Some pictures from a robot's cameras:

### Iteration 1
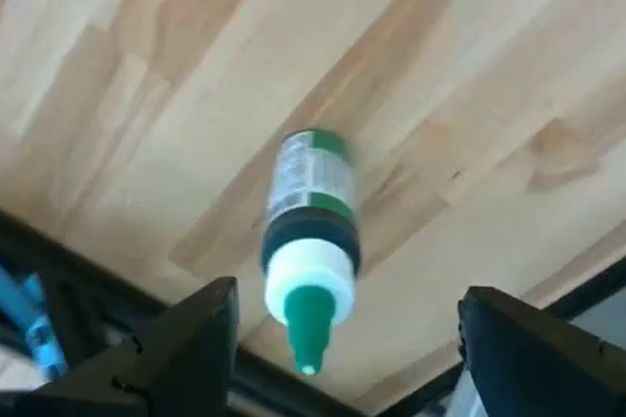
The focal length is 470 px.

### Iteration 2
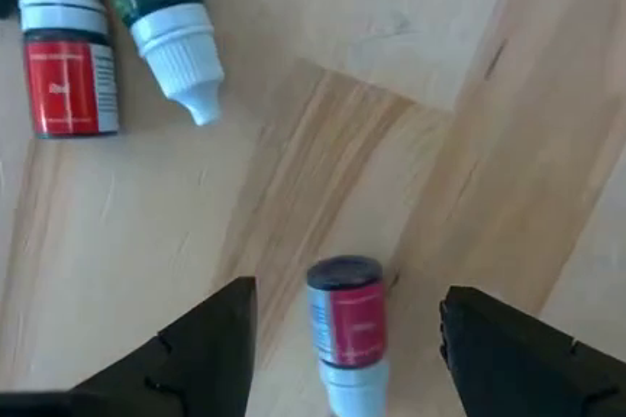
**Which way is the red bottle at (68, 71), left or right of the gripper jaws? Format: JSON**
{"result": "left"}

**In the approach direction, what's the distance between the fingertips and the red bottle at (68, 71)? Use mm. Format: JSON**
{"result_mm": 11}

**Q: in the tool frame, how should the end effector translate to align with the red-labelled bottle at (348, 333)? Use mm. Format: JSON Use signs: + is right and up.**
{"right_mm": -1, "up_mm": -11}


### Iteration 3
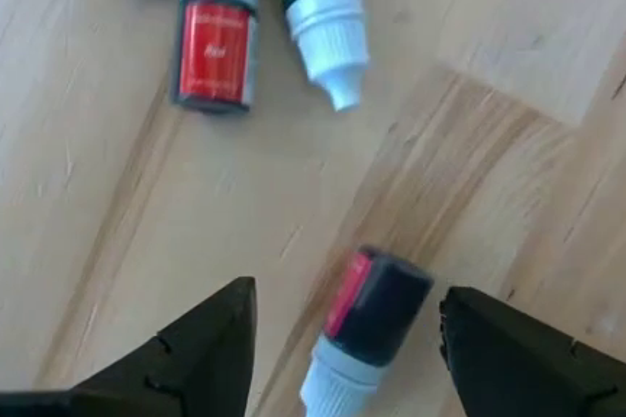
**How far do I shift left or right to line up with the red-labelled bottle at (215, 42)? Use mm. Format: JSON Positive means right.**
{"right_mm": -31}

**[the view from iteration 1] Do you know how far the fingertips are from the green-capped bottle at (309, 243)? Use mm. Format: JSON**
{"result_mm": 48}

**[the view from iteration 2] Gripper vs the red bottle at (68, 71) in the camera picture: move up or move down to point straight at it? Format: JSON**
{"result": "up"}

